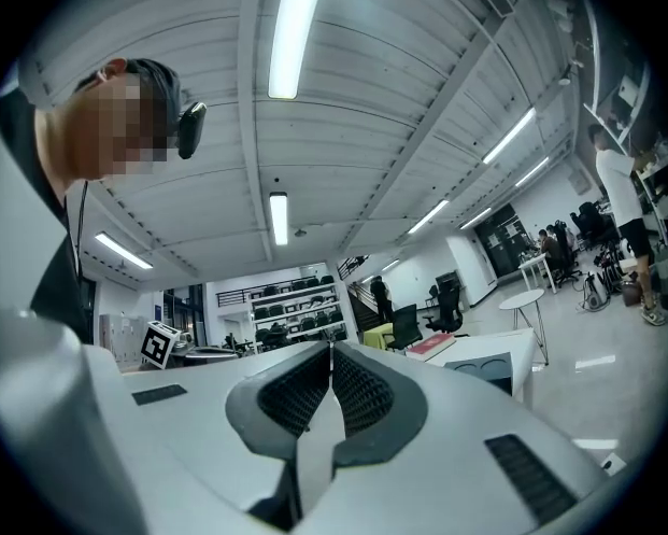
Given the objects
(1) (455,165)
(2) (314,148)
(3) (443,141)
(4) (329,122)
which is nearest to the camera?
(4) (329,122)

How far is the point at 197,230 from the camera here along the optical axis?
2209 mm

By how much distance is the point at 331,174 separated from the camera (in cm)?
210.3

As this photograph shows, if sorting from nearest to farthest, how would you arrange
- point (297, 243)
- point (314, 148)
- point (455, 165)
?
point (314, 148)
point (455, 165)
point (297, 243)

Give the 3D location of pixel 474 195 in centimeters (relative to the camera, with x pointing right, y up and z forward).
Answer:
(399.2, 200.6, 350.9)

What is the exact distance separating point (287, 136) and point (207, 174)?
1041 millimetres

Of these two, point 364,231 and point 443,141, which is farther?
point 364,231

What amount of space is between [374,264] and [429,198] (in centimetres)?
262.9

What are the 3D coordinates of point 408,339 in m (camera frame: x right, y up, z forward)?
(1.165, -1.137, 2.320)

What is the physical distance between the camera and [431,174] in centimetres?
253.4

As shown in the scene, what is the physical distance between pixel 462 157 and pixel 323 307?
406.3 centimetres

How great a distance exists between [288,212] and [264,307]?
2071 mm

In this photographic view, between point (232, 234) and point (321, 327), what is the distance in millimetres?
2522

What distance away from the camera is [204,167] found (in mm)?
1342

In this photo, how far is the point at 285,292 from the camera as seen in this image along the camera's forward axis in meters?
3.59

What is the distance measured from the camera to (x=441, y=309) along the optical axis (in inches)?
92.09

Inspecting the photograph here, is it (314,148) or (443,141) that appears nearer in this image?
(314,148)

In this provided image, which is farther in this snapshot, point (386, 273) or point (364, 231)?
point (386, 273)

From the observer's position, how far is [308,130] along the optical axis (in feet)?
4.58

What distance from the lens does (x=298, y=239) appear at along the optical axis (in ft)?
11.58

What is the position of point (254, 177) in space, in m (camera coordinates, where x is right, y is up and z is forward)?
(-0.867, 0.983, 1.522)

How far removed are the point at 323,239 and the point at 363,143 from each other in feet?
7.93

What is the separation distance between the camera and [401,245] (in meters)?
5.02
